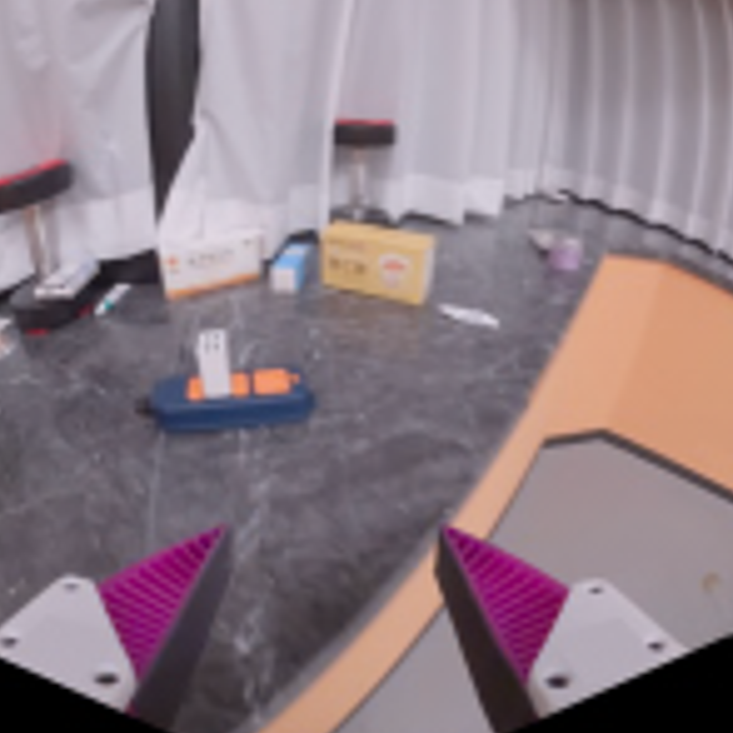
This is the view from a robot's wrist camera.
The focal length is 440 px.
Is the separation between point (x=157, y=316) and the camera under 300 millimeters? No
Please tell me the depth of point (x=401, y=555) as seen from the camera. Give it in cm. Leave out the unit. 32.9
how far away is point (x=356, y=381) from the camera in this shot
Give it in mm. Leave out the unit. 523
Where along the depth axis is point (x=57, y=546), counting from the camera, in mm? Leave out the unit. 286
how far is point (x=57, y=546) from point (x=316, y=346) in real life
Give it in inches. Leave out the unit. 15.9
